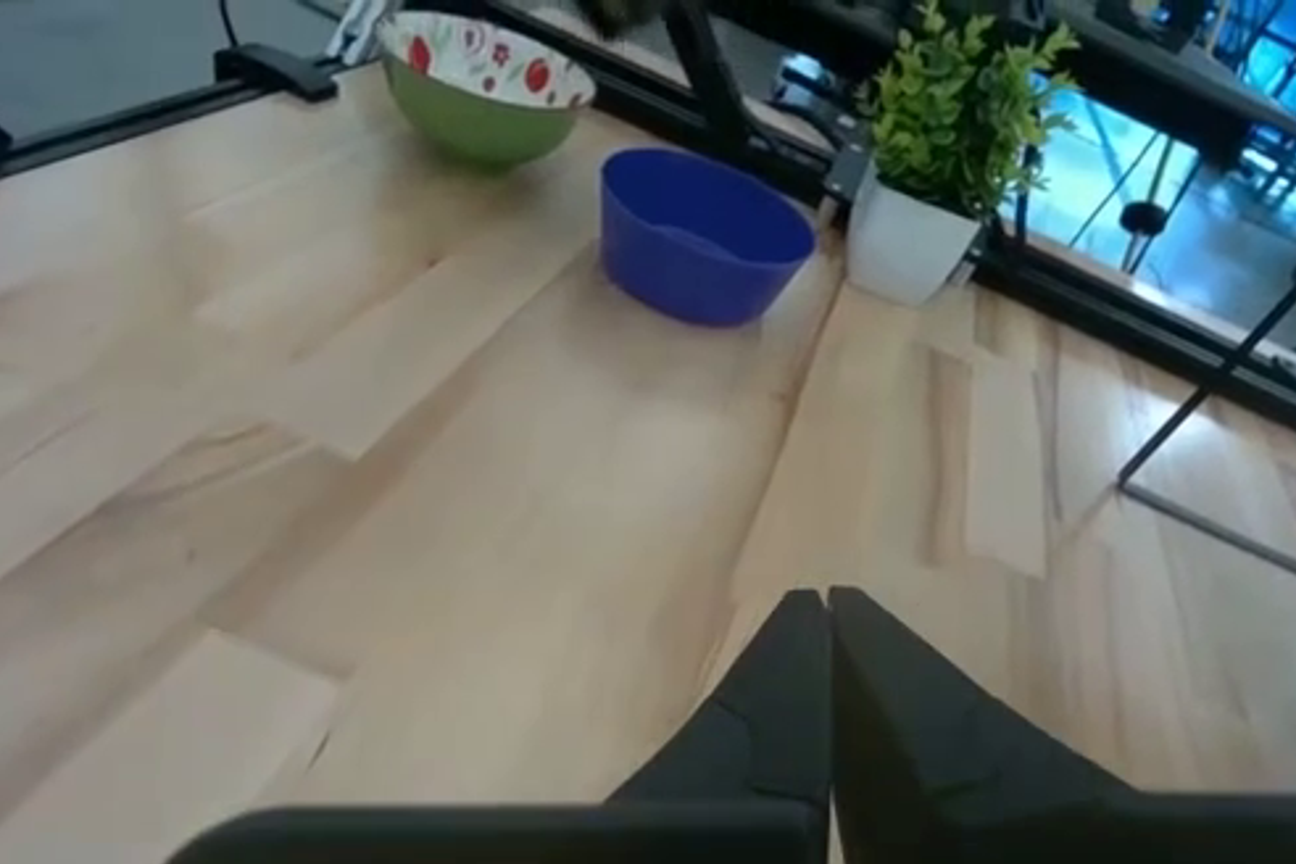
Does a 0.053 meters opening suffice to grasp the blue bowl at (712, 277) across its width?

No.

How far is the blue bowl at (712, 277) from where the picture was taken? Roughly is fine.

17 inches, roughly.

